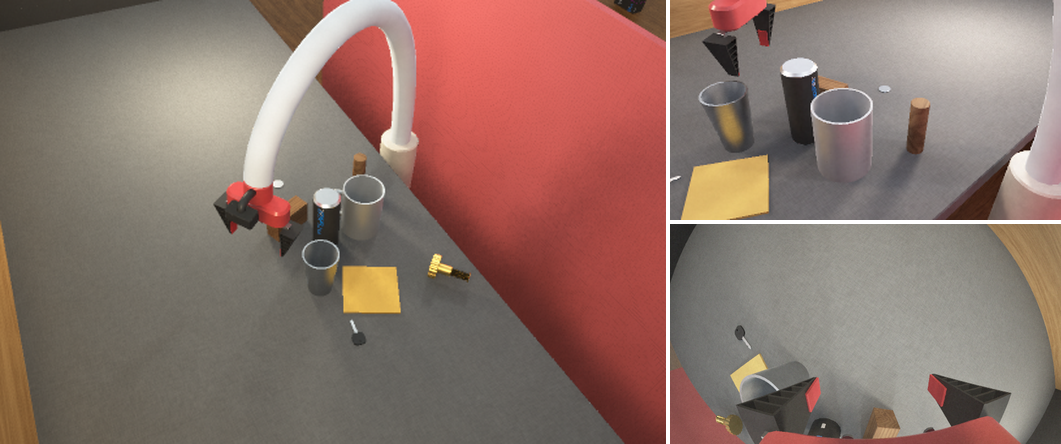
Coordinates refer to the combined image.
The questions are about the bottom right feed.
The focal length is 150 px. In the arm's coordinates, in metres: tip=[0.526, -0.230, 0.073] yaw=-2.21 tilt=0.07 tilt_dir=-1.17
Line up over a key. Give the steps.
Key: at (741, 335)
Spot straight below the gripper: (868, 361)
Error right in the picture ~ -0.228 m
Error up in the picture ~ 0.041 m
Picture right, in the arm's axes = (cos(yaw), sin(yaw)) = (cos(-2.21), sin(-2.21)) = (-0.597, -0.803)
Picture up, in the arm's axes = (-sin(yaw), cos(yaw)) = (0.803, -0.597)
Move = error right * picture right + error up * picture up = -0.228 * (-0.597, -0.803) + 0.041 * (0.803, -0.597) = (0.169, 0.159) m
Target = tip + move = (0.526, -0.230) + (0.169, 0.159) = (0.695, -0.071) m
Length of the move = sqrt(0.169**2 + 0.159**2) = 0.232 m
Already lined up (within 0.02 m)? 0.232 >= 0.02, so no
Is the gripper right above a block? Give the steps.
Block: at (882, 424)
Spot straight below the gripper: (868, 361)
Error right in the picture ~ 0.016 m
Error up in the picture ~ -0.083 m
Picture right, in the arm's axes = (cos(yaw), sin(yaw)) = (cos(-2.21), sin(-2.21)) = (-0.597, -0.803)
Picture up, in the arm's axes = (-sin(yaw), cos(yaw)) = (0.803, -0.597)
Move = error right * picture right + error up * picture up = 0.016 * (-0.597, -0.803) + (-0.083) * (0.803, -0.597) = (-0.076, 0.037) m
Target = tip + move = (0.526, -0.230) + (-0.076, 0.037) = (0.450, -0.193) m
Length of the move = sqrt((-0.076)**2 + 0.037**2) = 0.085 m
Lined up (within 0.02 m)? 0.085 >= 0.02, so no
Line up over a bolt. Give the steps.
Bolt: at (731, 424)
Spot straight below the gripper: (868, 361)
Error right in the picture ~ -0.294 m
Error up in the picture ~ -0.145 m
Picture right, in the arm's axes = (cos(yaw), sin(yaw)) = (cos(-2.21), sin(-2.21)) = (-0.597, -0.803)
Picture up, in the arm's axes = (-sin(yaw), cos(yaw)) = (0.803, -0.597)
Move = error right * picture right + error up * picture up = -0.294 * (-0.597, -0.803) + (-0.145) * (0.803, -0.597) = (0.059, 0.323) m
Target = tip + move = (0.526, -0.230) + (0.059, 0.323) = (0.585, 0.093) m
Length of the move = sqrt(0.059**2 + 0.323**2) = 0.328 m
Already lined up (within 0.02 m)? 0.328 >= 0.02, so no
